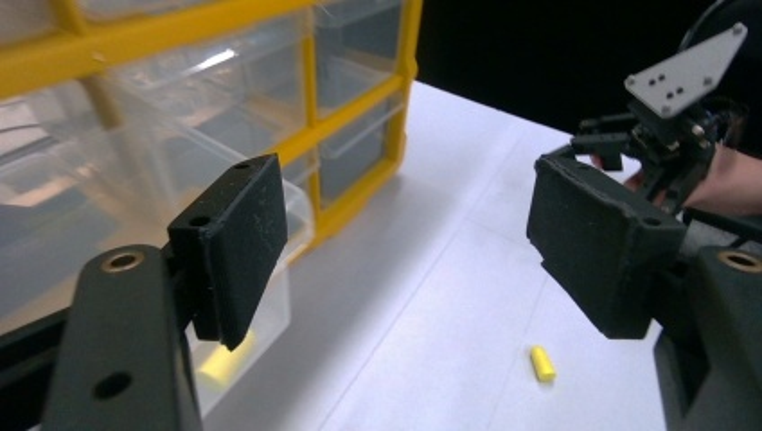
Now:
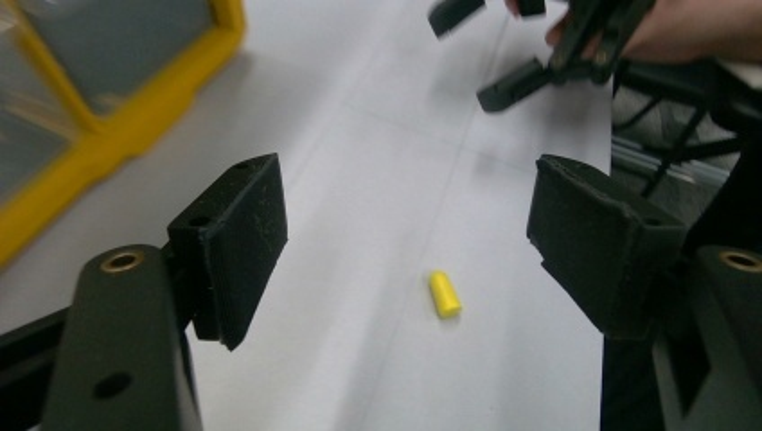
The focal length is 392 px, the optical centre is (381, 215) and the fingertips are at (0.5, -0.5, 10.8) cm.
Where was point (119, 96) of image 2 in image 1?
[331, 199]
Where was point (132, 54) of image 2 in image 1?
[343, 175]
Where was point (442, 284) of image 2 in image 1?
[540, 355]
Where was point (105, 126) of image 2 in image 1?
[322, 217]
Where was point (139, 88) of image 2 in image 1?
[340, 195]
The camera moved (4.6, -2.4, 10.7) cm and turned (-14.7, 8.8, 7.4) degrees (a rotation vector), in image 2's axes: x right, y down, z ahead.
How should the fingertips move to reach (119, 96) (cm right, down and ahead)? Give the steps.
Same point in image 1: (331, 199)
Lens distortion: small
Without the rotation = (331, 199) rotated by (14.7, -8.8, -7.4) degrees = (256, 104)
Disparity in x = 256 - 119 = 137 px
Pixels from centre = 256 - 381 = -125 px
Depth = (focal length * move right - pixels from centre * move ahead) / disparity = (392 * 4.6 - (-125) * 10.7) / 137 = (1803.2 - (-1337.5)) / 137 = 3140.7 / 137 = 22.9 cm
Right of the camera ~ -15.5 cm
Down from the camera ~ -7.1 cm
From the fingertips = (right, down, depth) - fingertips = (-15.5, -7.1, 22.9) - (0.5, -0.5, 10.8) = (-16.0, -6.6, 12.1) cm
Between the fingers? no
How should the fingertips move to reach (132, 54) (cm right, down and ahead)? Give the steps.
Same point in image 1: (343, 175)
Lens distortion: small
Without the rotation = (343, 175) rotated by (14.7, -8.8, -7.4) degrees = (264, 76)
Disparity in x = 264 - 132 = 132 px
Pixels from centre = 264 - 381 = -117 px
Depth = (focal length * move right - pixels from centre * move ahead) / disparity = (392 * 4.6 - (-117) * 10.7) / 132 = (1803.2 - (-1251.9)) / 132 = 3055.1 / 132 = 23.1 cm
Right of the camera ~ -14.9 cm
Down from the camera ~ -9.6 cm
From the fingertips = (right, down, depth) - fingertips = (-14.9, -9.6, 23.1) - (0.5, -0.5, 10.8) = (-15.4, -9.1, 12.3) cm
Between the fingers? no
